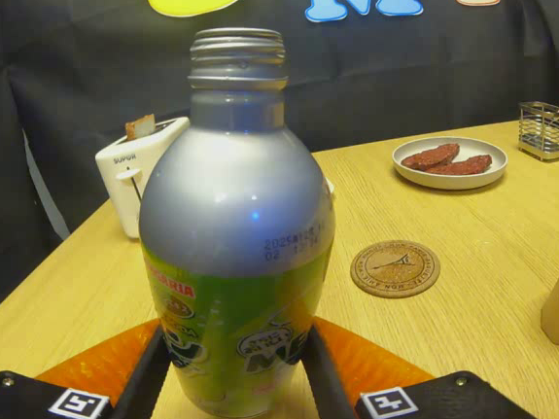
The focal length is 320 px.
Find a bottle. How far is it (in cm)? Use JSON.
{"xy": [236, 224], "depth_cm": 7.8}
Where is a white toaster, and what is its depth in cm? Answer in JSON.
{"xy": [131, 169], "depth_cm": 41.0}
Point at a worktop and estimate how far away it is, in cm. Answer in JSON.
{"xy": [481, 301], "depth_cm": 19.7}
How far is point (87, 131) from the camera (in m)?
0.76
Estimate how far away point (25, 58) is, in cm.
66.7
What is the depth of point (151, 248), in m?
0.09
